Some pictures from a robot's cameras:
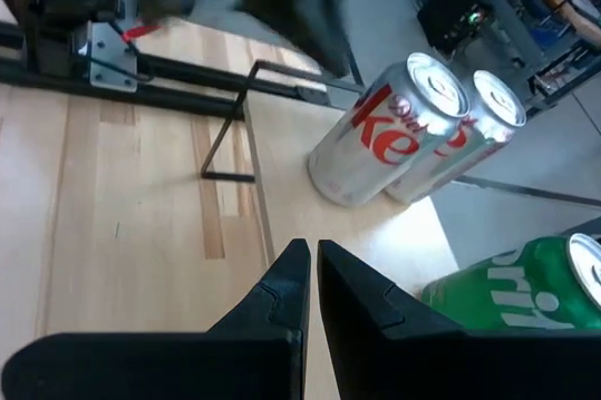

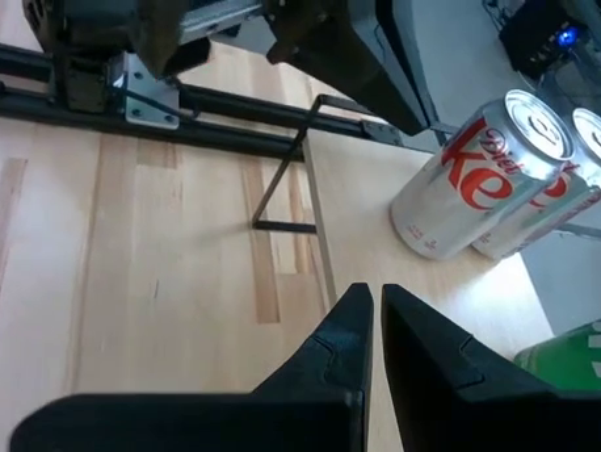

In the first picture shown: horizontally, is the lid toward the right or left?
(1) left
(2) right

2

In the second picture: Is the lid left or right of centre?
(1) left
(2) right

2

